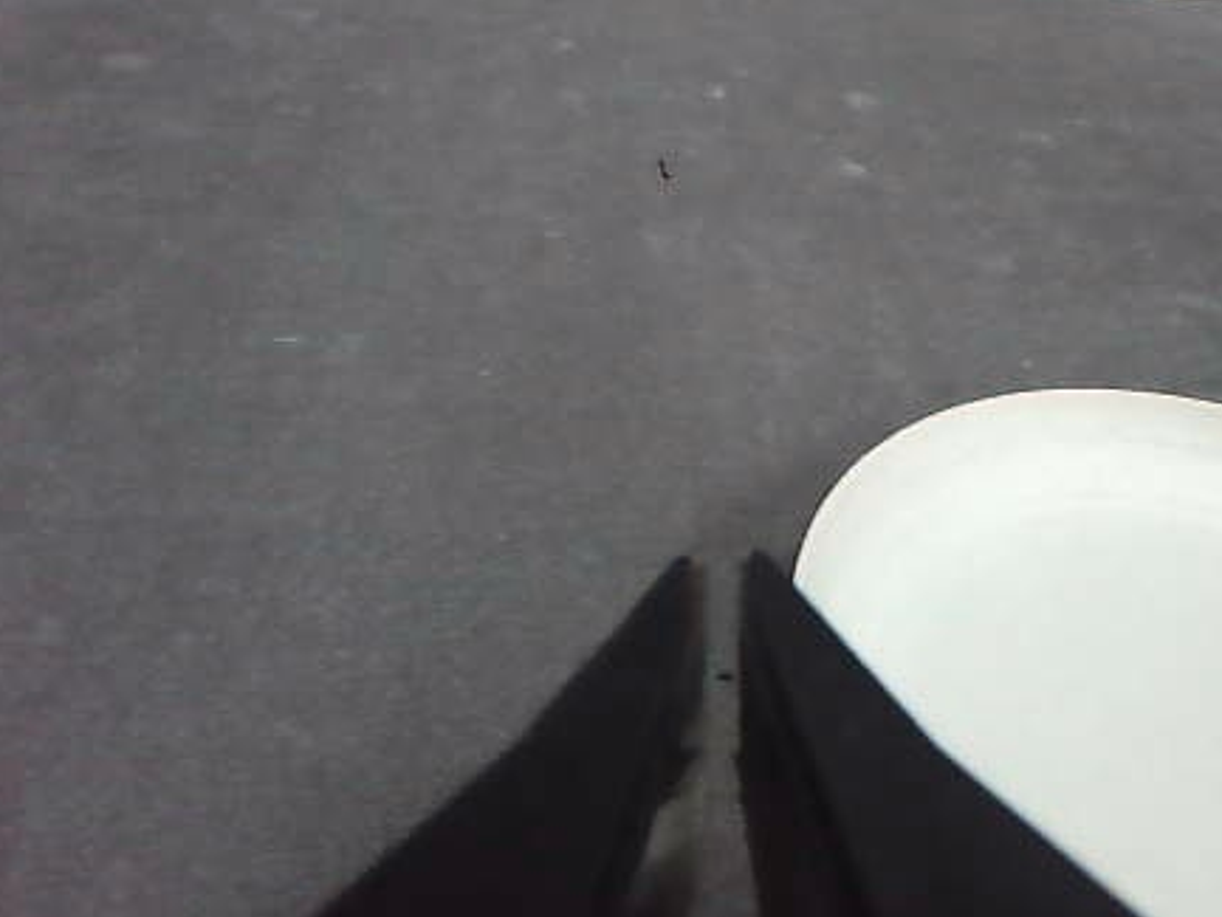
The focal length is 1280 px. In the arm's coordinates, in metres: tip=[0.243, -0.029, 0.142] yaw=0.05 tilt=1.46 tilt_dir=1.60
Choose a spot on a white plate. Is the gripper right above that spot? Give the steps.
White plate: pixel (1214, 678)
Spot straight below the gripper: below the picture
Error right in the picture ~ 0.123 m
Error up in the picture ~ 0.122 m
Picture right, in the arm's axes = (cos(yaw), sin(yaw)) = (cos(0.05), sin(0.05)) = (0.999, 0.050)
Picture up, in the arm's axes = (-sin(yaw), cos(yaw)) = (-0.050, 0.999)
Move = error right * picture right + error up * picture up = 0.123 * (0.999, 0.050) + 0.122 * (-0.050, 0.999) = (0.117, 0.128) m
New position = tip + move = (0.243, -0.029) + (0.117, 0.128) = (0.360, 0.099) m
Length of the move = sqrt(0.117**2 + 0.128**2) = 0.173 m
Lined up (within 0.02 m)? 0.173 >= 0.02, so no
